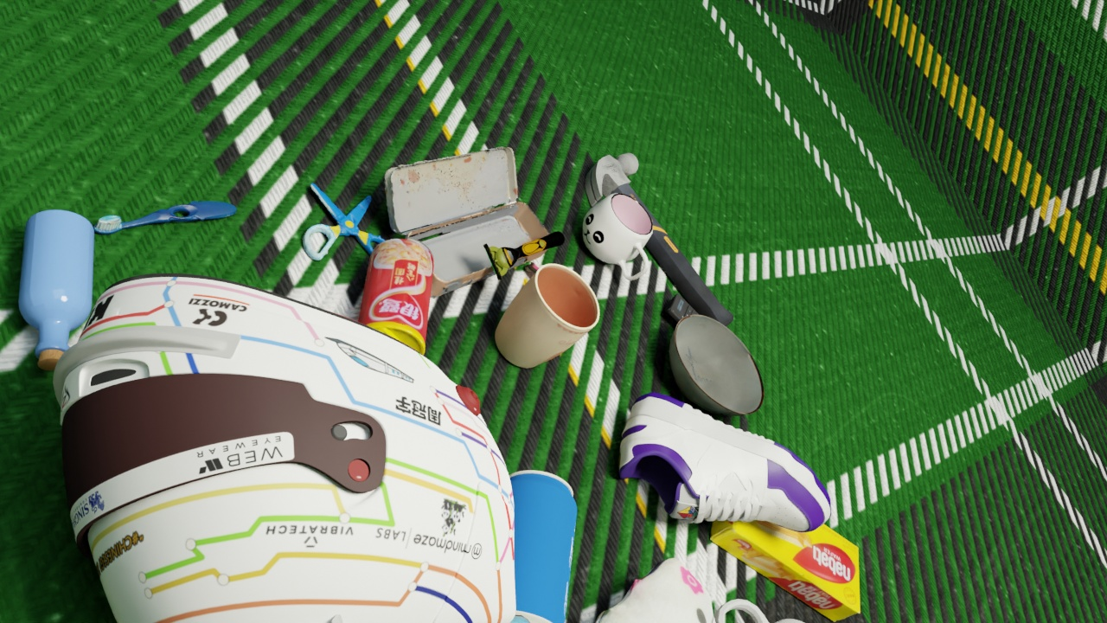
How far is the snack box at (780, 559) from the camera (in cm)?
94.4
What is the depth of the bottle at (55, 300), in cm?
61.2
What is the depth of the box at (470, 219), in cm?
93.4
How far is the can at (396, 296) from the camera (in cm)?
79.0
